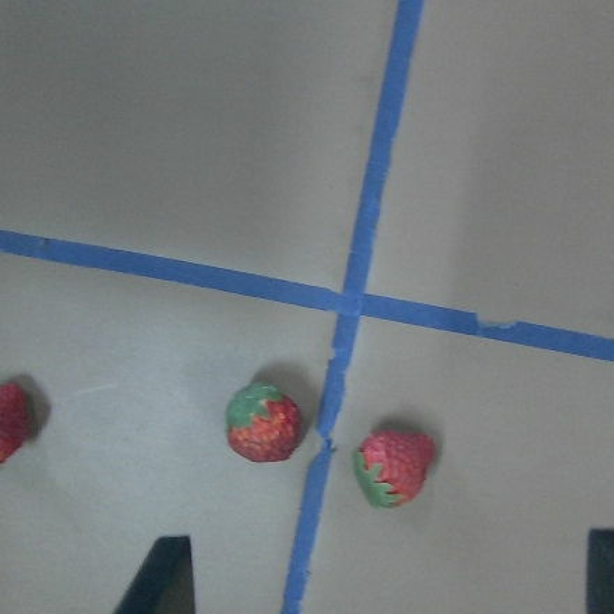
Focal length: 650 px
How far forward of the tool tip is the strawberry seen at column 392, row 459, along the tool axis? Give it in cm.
10.2 cm

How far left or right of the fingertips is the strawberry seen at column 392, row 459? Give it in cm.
0.9 cm to the right

